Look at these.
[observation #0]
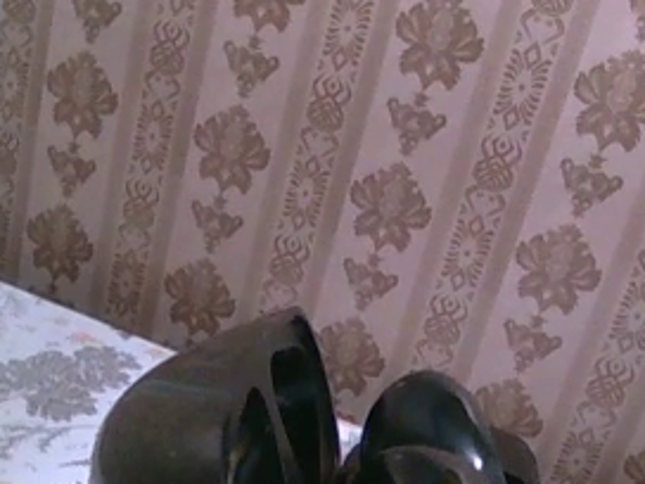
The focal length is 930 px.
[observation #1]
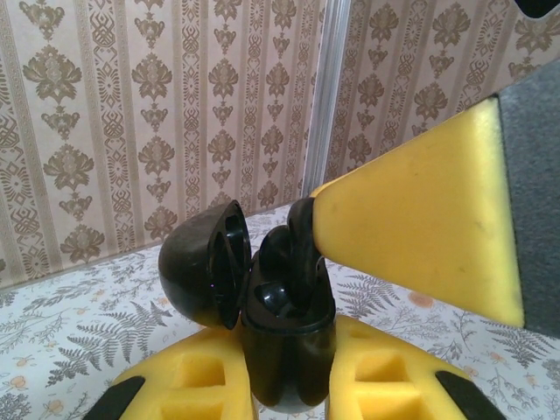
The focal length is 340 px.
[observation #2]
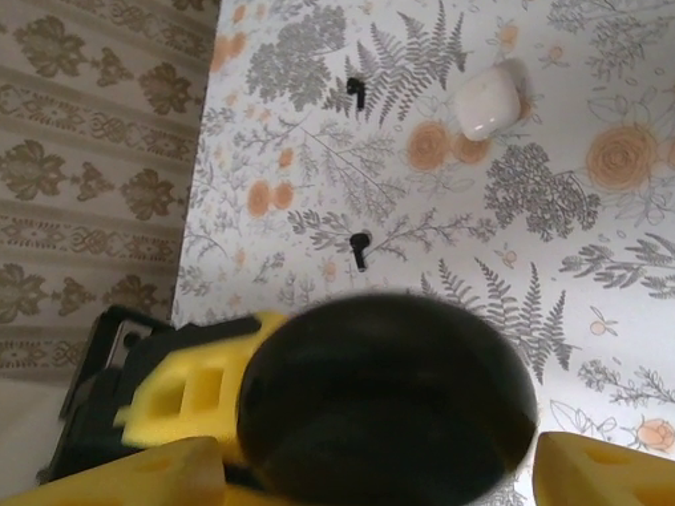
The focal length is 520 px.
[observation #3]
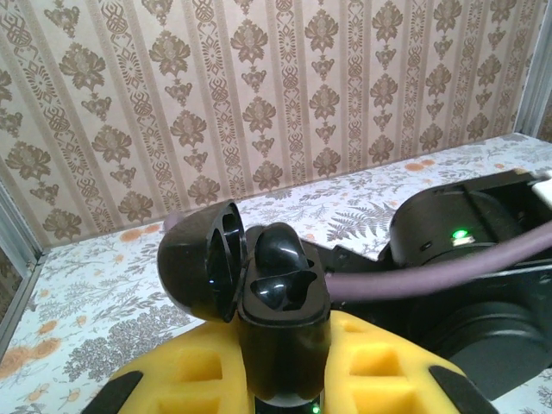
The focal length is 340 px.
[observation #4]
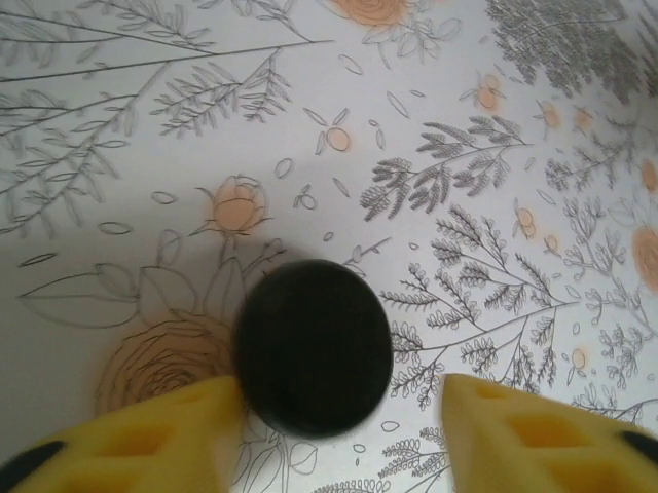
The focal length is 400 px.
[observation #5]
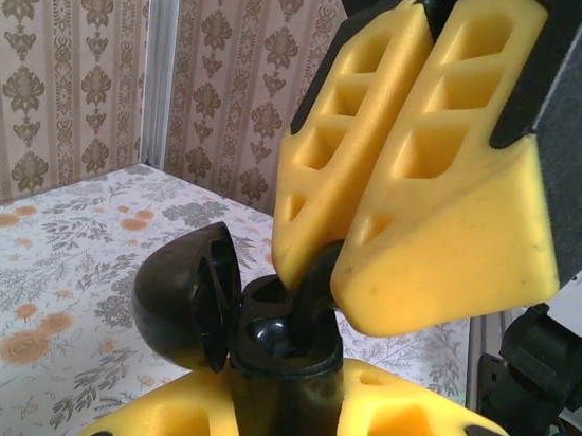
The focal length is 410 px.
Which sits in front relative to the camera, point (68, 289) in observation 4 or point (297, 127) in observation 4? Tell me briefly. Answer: That would be point (68, 289) in observation 4.
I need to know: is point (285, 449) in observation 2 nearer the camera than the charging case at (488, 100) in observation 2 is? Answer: yes
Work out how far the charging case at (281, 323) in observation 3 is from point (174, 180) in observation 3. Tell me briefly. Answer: approx 666 millimetres
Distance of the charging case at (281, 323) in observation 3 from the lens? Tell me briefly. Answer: It's about 65 millimetres away.
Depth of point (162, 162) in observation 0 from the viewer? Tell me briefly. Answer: It's about 805 millimetres away.
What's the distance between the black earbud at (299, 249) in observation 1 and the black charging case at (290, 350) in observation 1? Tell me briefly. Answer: It's about 21 millimetres.
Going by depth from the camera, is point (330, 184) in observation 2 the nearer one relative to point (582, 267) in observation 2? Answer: no
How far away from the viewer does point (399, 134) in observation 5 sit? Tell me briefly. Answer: Close to 76 millimetres.
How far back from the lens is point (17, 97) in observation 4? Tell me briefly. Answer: 104 millimetres from the camera.
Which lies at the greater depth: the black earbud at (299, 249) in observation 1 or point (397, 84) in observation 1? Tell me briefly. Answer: Point (397, 84) in observation 1 lies farther out.
